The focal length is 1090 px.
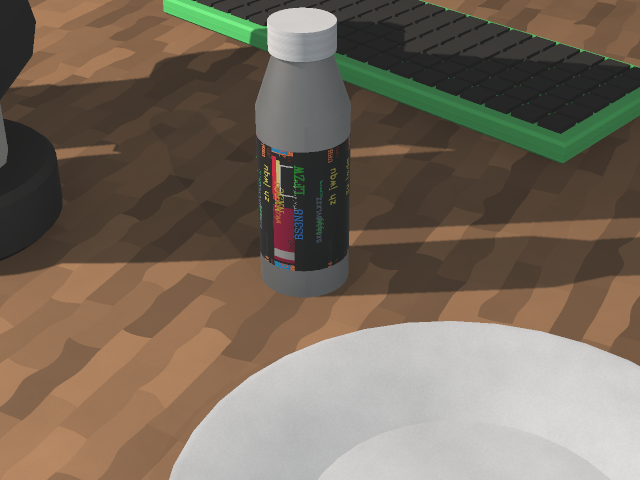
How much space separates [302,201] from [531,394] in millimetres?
132

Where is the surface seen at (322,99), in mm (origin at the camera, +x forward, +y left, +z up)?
(472, -1, 61)

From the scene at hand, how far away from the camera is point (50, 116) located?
68.8cm

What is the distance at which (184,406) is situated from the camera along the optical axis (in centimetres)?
45.4

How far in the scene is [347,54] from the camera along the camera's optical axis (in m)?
0.731

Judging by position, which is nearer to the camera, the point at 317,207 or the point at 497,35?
the point at 317,207

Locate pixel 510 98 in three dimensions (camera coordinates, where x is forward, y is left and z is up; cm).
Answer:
(66.9, -11.6, 8.7)

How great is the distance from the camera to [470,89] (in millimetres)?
680

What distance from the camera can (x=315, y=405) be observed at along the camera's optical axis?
1.430 ft

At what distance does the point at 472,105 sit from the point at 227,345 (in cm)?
25.8

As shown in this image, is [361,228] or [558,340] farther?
[361,228]

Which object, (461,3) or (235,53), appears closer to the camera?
(235,53)

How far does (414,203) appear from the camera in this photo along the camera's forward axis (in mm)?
595

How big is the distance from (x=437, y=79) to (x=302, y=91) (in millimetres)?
242

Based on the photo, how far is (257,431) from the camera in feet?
1.378

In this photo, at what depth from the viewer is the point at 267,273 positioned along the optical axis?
0.524 meters

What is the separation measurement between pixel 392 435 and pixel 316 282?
0.349ft

